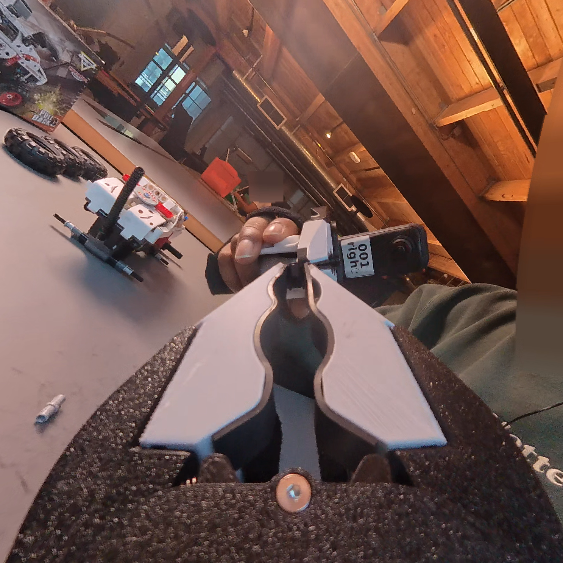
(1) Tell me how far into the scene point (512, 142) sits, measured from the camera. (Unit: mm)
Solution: 3450 millimetres
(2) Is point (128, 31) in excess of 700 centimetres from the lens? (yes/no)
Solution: no
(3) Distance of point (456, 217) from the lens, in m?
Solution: 4.292 metres
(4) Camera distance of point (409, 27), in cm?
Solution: 340.5 centimetres
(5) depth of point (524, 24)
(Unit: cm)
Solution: 249.8 centimetres
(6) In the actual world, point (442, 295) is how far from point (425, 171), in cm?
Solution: 434.6 centimetres
